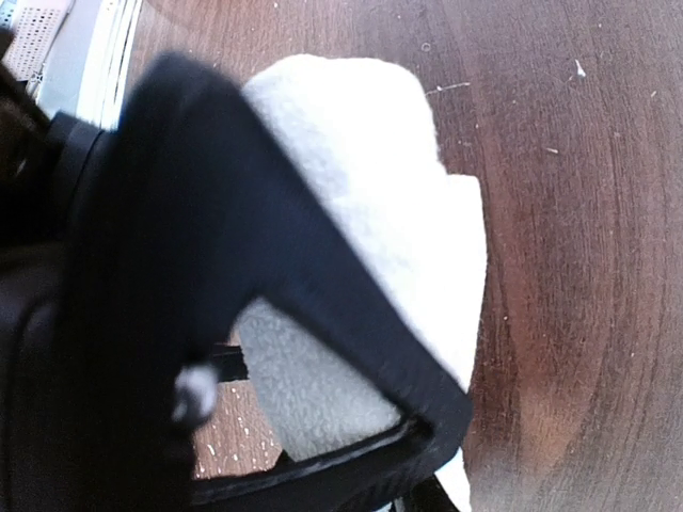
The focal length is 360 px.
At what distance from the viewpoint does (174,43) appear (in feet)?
0.61

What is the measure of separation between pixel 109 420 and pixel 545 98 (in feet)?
0.38

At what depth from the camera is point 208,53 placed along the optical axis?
164mm

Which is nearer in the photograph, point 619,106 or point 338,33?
point 619,106

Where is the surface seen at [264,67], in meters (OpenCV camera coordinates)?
(-0.036, -0.081, 0.141)

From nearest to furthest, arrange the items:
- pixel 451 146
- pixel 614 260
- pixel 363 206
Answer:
pixel 363 206
pixel 614 260
pixel 451 146

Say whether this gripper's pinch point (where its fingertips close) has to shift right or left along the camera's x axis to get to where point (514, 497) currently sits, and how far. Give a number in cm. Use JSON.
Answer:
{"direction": "right", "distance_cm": 5.2}

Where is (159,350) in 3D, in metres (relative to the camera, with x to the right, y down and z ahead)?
(-0.018, 0.009, 0.031)

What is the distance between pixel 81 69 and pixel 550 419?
1.643ft

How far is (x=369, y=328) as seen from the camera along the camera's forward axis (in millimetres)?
41

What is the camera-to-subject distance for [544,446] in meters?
0.09

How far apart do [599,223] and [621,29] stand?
0.193 feet

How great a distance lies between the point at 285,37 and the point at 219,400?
0.17 m

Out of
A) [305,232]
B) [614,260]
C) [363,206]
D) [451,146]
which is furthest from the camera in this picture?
[451,146]

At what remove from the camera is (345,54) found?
0.12 metres

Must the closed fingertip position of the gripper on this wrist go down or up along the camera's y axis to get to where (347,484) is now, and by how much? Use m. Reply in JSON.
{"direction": "up", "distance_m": 0.018}

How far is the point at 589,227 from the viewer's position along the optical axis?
80mm

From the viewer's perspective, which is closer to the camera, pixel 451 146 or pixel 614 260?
pixel 614 260

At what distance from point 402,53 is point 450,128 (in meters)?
0.03

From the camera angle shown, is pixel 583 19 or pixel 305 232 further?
pixel 583 19

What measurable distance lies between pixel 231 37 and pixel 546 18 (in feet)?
0.48

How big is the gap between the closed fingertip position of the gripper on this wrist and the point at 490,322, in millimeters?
53

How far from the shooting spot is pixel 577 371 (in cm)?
8.2

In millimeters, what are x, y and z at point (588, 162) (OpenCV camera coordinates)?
(64, -24, 79)

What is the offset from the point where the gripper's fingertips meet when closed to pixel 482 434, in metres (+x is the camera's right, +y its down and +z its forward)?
(0.040, 0.001, 0.004)

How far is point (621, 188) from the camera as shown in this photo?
7.5 cm

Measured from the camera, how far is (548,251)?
8.7cm
